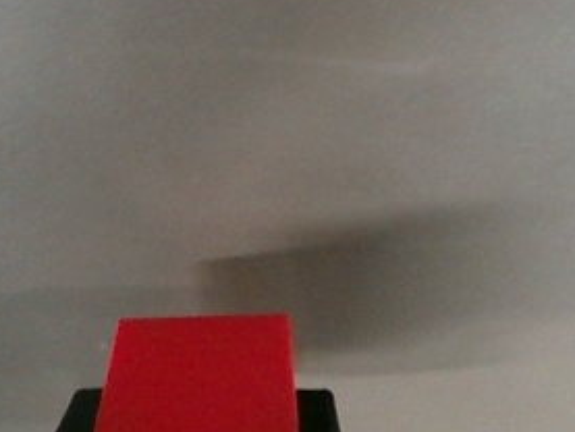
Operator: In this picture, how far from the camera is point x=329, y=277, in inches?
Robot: 6.8
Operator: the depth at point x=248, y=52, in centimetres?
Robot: 14.3
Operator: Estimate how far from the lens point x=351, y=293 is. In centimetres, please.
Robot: 17.6
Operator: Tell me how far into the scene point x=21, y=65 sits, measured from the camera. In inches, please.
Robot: 5.8
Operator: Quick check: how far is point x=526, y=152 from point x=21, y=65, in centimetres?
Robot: 9.6
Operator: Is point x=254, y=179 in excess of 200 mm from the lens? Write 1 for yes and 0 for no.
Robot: 0
